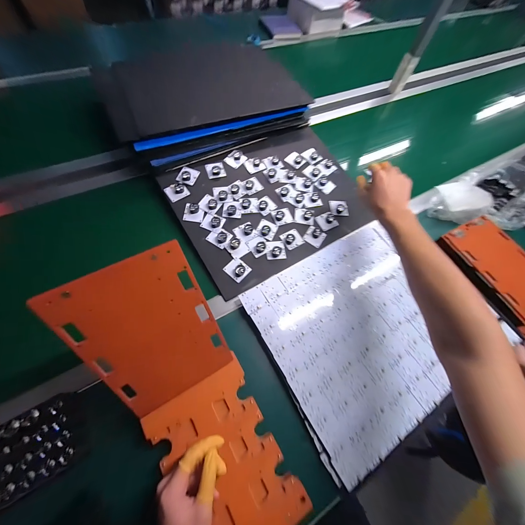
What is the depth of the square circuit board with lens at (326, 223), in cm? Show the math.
Edges: (318, 226), (335, 217)
True size ≈ 4.9 cm
Size in pixels = √((335 − 318)² + (226 − 217)²) = 19 px
Focal length ≈ 230 px
Distance from the camera = focal length × true size / size in pixels = 230 × 4.9 / 19 = 59.3 cm
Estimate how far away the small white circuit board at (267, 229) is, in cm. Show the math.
Edges: (258, 225), (275, 234)
True size ≈ 4.8 cm
Size in pixels = √((275 − 258)² + (234 − 225)²) = 19 px
Distance from the camera = focal length × true size / size in pixels = 230 × 4.8 / 19 = 58.1 cm
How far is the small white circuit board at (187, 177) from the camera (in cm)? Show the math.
Edges: (178, 173), (196, 179)
True size ≈ 5.0 cm
Size in pixels = √((196 − 178)² + (179 − 173)²) = 19 px
Distance from the camera = focal length × true size / size in pixels = 230 × 5.0 / 19 = 60.5 cm
